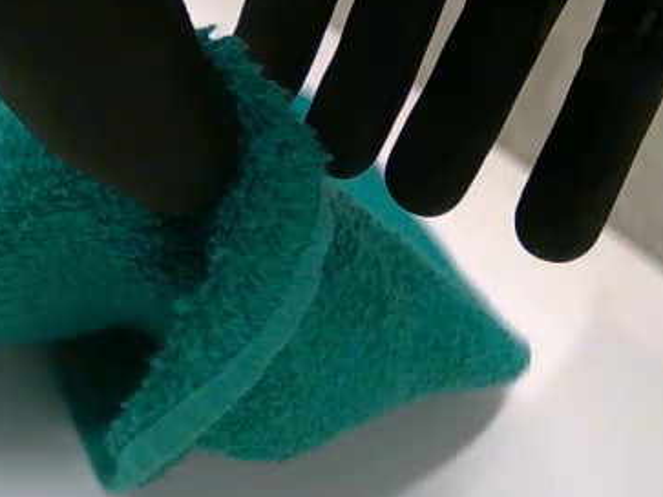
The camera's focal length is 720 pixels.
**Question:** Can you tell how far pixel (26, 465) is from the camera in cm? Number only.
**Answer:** 20.8

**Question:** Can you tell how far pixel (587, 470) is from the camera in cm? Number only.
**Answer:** 32.2

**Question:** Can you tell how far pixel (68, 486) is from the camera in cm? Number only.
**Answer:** 20.9

